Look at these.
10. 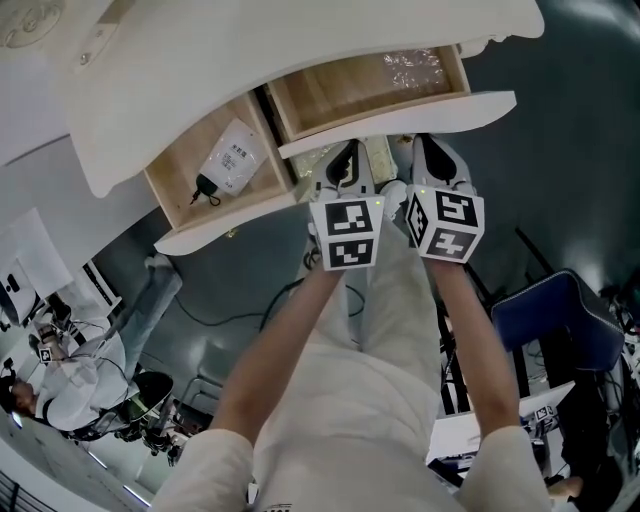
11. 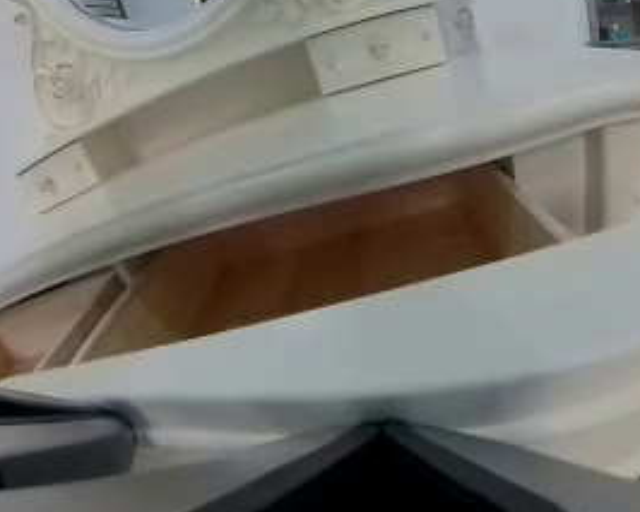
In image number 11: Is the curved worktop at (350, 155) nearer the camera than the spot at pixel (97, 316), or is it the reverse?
curved worktop at (350, 155)
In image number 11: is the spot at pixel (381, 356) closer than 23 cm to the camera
Yes.
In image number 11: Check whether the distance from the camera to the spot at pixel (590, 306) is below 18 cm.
Yes.
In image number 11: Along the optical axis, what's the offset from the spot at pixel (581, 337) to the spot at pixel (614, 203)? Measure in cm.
12.6
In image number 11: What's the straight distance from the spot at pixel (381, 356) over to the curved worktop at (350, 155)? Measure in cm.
11.9
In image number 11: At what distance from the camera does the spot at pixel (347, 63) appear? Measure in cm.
42.8
